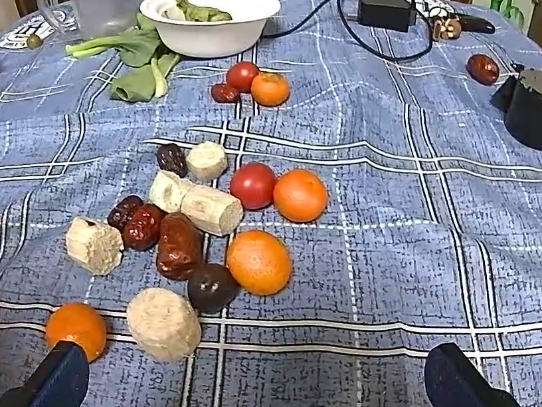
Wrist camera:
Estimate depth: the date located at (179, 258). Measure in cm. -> 22.2 cm
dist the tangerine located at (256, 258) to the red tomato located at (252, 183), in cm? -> 6.3 cm
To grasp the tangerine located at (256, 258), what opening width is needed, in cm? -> 3.7 cm
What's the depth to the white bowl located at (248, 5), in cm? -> 42.9 cm
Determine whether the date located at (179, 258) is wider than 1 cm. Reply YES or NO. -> YES
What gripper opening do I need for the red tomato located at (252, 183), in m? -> 0.027 m
